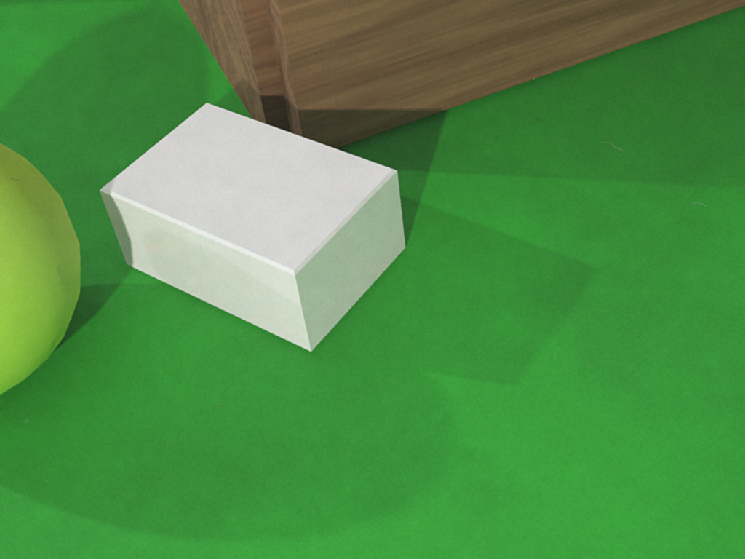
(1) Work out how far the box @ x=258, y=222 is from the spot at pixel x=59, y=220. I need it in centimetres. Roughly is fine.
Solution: My estimate is 5 cm.
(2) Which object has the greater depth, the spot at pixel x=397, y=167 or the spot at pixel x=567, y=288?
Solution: Looks like the spot at pixel x=397, y=167.
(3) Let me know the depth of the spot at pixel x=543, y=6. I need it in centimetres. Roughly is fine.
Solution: It's roughly 34 cm from the lens.
